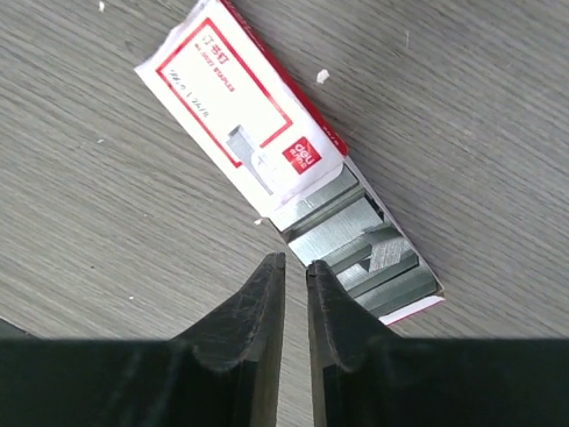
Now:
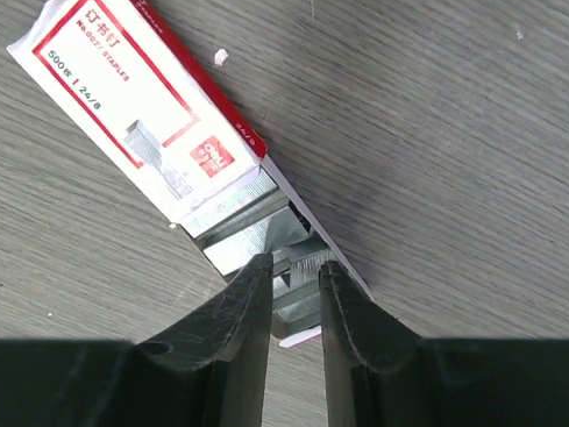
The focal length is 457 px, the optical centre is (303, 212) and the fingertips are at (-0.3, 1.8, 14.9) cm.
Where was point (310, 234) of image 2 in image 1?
[385, 223]
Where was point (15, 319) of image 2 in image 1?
[99, 300]
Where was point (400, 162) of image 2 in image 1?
[470, 176]
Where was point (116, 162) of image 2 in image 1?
[217, 162]
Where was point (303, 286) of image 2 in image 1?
[378, 274]
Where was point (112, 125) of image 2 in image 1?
[217, 130]
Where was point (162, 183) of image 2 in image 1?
[256, 180]
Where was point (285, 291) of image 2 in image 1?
[364, 278]
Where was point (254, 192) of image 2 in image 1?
[337, 187]
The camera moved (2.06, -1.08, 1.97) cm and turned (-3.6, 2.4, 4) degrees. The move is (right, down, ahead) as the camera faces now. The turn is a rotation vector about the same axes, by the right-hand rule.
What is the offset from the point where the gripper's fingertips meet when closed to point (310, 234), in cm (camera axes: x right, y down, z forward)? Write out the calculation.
In image 1: (385, 223)
Lens distortion: small
Without the rotation = (385, 223) rotated by (3.6, -2.4, -4) degrees = (365, 189)
Parallax in x = 365 - 310 = 55 px
Pixels from centre = 365 - 303 = 62 px
Depth = (focal length * move right - pixels from centre * move ahead) / parallax = (457 * 2.06 - 62 * 1.97) / 55 = (941.42 - 122.14) / 55 = 819.28 / 55 = 14.9 cm
Right of the camera = (x - centre x) * depth / focal length = (310 - 303) * 14.9 / 457 = 0.2 cm
Down from the camera = (y - centre y) * depth / focal length = (234 - 212) * 14.9 / 457 = 0.7 cm
From the fingertips = (right, down, depth) - fingertips = (0.2, 0.7, 14.9) - (-0.3, 1.8, 14.9) = (0.5, -1.1, 0.0) cm
Between the fingers? maybe
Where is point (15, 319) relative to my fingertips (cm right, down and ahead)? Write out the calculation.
In image 1: (99, 300)
Lens distortion: small
Without the rotation = (99, 300) rotated by (3.6, -2.4, -4) degrees = (84, 287)
Parallax in x = 84 - 15 = 69 px
Pixels from centre = 84 - 303 = -219 px
Depth = (focal length * move right - pixels from centre * move ahead) / parallax = (457 * 2.06 - (-219) * 1.97) / 69 = (941.42 - (-431.43)) / 69 = 1372.85 / 69 = 19.9 cm
Right of the camera ≈ -12.7 cm
Down from the camera ≈ 4.7 cm
From the fingertips = (right, down, depth) - fingertips = (-12.7, 4.7, 19.9) - (-0.3, 1.8, 14.9) = (-12.4, 2.9, 5.0) cm
Between the fingers? no
